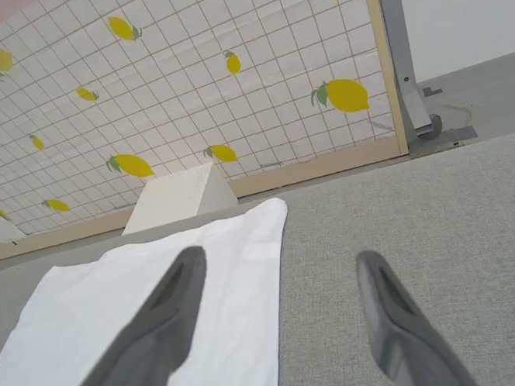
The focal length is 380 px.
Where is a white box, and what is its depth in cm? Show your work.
Position in the image: (186, 193)
Edges: (134, 207), (227, 182)
Size in the image = sqrt((227 - 134)^2 + (207 - 182)^2) = 96 px
Real size ≈ 26.1 cm
Distance from the camera = focal length * real size / size in the image = 380 * 26.1 / 96 = 103.3 cm
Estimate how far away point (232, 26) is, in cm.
76.9
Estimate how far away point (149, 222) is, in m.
0.954
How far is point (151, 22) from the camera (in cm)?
77.6
